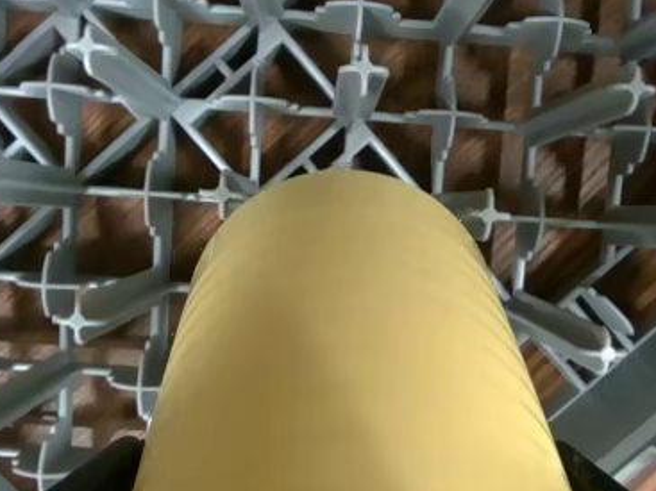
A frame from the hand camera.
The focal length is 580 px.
Operator: Check whether the distance from the camera to pixel x=621, y=127 exceeds 0.09 meters. True or false?
Robot: True
Operator: How much more remote from the camera is pixel x=569, y=356 than pixel x=374, y=447? Use meters. Use a full sentence.
Robot: In this image, pixel x=569, y=356 is behind pixel x=374, y=447 by roughly 0.116 meters.
Operator: How far does pixel x=372, y=459 lie from the point of view of this shot? Use meters. Use a full sentence.
Robot: The distance between the lens and pixel x=372, y=459 is 0.059 meters.
Operator: Find the distance between pixel x=599, y=484 and the camera. Use meters. Use a full sentence.
Robot: The picture puts pixel x=599, y=484 at a depth of 0.074 meters.
Operator: How far back from the lens is pixel x=344, y=33? Use meters. Use a full sentence.
Robot: From the lens, pixel x=344, y=33 is about 0.234 meters away.
Operator: If I'm looking through this camera, how far away is pixel x=92, y=174? Use meters. Use a full sentence.
Robot: From the viewpoint of this photo, pixel x=92, y=174 is 0.233 meters away.
